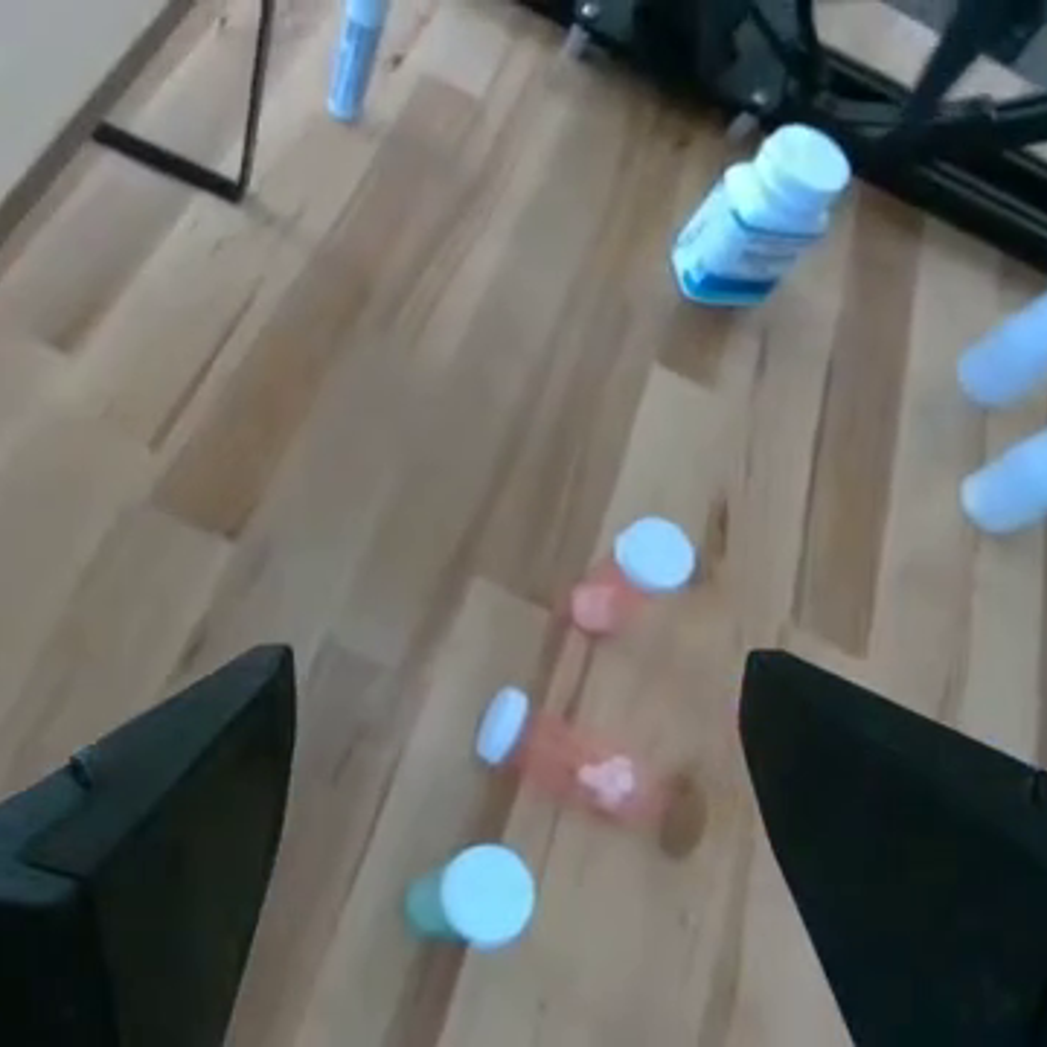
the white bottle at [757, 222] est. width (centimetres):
5.0
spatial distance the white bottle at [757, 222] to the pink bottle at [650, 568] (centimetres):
19.3
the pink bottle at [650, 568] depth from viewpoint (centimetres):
32.8
